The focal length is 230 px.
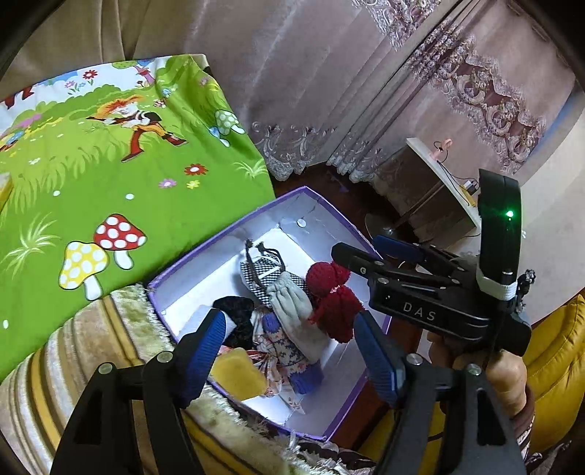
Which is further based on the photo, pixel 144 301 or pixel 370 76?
pixel 370 76

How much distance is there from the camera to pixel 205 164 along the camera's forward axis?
0.309m

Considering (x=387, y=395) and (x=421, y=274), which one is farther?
(x=421, y=274)

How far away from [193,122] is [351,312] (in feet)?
1.360

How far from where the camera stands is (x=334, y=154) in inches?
63.64

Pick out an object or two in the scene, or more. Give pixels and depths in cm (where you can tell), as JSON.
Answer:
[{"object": "purple-edged white box", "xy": [255, 219], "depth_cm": 30.9}, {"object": "grey drawstring pouch", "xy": [294, 308], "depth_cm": 30.2}, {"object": "checked cloth", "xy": [255, 274], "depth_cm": 30.4}, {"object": "striped fringed blanket", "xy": [91, 351]}, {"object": "small cabinet", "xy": [431, 182]}, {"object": "yellow cushion", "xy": [555, 357]}]

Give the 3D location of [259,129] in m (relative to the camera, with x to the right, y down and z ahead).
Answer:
(-0.119, -0.512, 0.831)

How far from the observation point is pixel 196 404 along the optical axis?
0.113 m

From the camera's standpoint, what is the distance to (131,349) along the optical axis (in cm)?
11.7

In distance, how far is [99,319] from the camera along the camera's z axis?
0.122m

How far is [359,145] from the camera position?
1.477m

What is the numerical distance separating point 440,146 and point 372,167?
0.623m

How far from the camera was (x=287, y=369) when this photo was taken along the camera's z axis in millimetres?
272

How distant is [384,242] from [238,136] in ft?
0.971

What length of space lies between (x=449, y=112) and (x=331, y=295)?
65.30 inches

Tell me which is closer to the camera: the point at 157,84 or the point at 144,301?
the point at 144,301

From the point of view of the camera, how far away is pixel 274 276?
321 millimetres

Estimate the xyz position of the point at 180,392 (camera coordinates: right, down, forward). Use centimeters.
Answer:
(-3.8, 4.9, 6.1)
